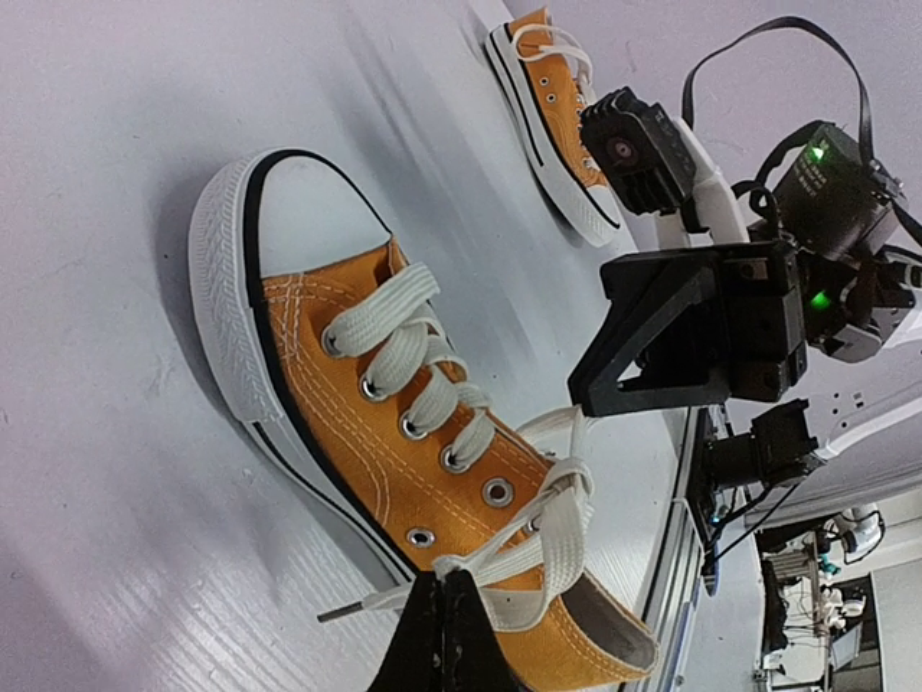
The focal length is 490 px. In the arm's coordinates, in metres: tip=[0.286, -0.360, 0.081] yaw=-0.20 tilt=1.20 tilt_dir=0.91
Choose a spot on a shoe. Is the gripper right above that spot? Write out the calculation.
Shoe: pixel (334, 364)
Spot straight below the gripper: (271, 580)
Offset right in the picture ≈ -0.014 m, ignoring height (the point only appears right of the landing spot because of the viewpoint)
Offset up in the picture ≈ 0.057 m
Picture right, in the arm's axes = (cos(yaw), sin(yaw)) = (cos(-0.20), sin(-0.20)) = (0.980, -0.199)
Picture up, in the arm's axes = (-sin(yaw), cos(yaw)) = (0.199, 0.980)
Move = offset right × picture right + offset up × picture up = -0.014 × (0.980, -0.199) + 0.057 × (0.199, 0.980) = (-0.002, 0.059) m
New position = tip + move = (0.286, -0.360) + (-0.002, 0.059) = (0.284, -0.301) m
Distance to move = √((-0.002)² + 0.059²) = 0.059 m
Lined up (within 0.02 m)? 0.059 ≥ 0.02, so no
